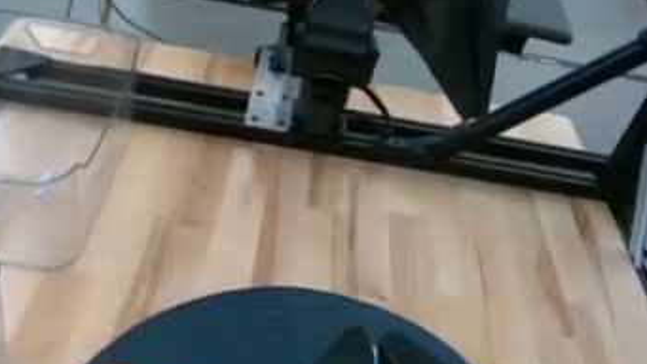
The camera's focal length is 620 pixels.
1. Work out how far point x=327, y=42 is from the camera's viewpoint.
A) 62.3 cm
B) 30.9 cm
A
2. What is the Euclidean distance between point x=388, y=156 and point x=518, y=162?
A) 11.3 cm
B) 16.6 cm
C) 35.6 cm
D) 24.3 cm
B
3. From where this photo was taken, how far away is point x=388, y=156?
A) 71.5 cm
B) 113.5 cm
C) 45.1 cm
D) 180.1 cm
A
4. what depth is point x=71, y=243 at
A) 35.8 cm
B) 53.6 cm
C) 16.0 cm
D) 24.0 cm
B
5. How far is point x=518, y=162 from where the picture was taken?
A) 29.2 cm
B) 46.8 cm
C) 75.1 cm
C
